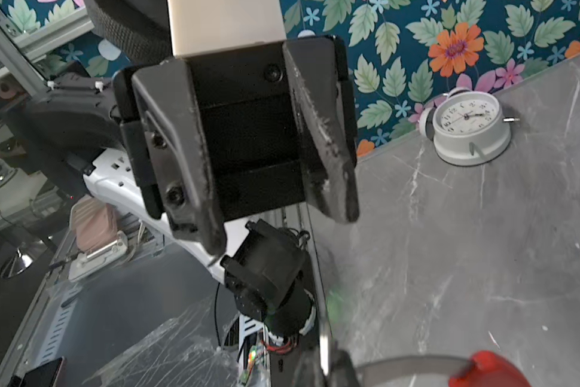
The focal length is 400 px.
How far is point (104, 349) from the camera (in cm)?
62.0
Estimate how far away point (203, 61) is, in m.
0.157
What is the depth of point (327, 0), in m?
0.662
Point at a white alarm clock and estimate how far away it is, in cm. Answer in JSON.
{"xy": [470, 127], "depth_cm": 60.8}
